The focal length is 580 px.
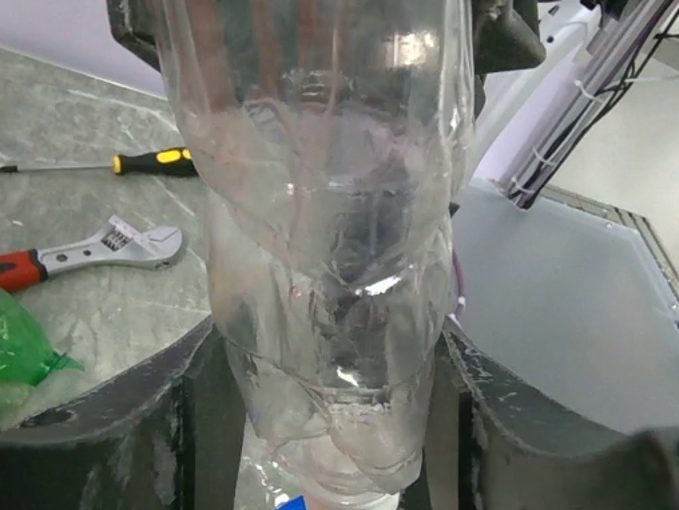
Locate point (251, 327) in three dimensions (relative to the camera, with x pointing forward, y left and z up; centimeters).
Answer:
(11.5, 1.7, -1.4)

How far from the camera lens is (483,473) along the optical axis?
69mm

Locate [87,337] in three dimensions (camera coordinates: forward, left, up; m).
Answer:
(0.457, 0.196, -0.064)

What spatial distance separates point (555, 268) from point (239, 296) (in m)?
0.728

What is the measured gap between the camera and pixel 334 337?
113 millimetres

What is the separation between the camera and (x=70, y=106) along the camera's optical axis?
641mm

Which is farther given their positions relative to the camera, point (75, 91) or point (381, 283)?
point (75, 91)

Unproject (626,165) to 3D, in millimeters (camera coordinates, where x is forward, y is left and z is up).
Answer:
(991, -506, 158)

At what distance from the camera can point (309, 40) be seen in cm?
8.5

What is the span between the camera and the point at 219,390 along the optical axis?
10.9 cm

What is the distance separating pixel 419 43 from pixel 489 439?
6.0 cm

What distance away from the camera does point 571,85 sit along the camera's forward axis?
2.469ft

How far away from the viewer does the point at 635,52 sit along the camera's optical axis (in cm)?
69.6

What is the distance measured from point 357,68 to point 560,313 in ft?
2.224

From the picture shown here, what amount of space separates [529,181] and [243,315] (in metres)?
0.786

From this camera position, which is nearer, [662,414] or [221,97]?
[221,97]

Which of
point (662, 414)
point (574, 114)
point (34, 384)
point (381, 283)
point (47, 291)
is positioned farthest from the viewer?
point (574, 114)

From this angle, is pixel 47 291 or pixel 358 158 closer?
pixel 358 158

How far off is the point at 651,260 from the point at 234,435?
915 mm

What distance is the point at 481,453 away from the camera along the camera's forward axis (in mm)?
70

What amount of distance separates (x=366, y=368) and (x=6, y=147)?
0.568m

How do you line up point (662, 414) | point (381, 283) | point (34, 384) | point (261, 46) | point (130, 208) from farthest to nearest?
point (662, 414)
point (130, 208)
point (34, 384)
point (381, 283)
point (261, 46)

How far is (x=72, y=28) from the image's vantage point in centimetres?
70.7
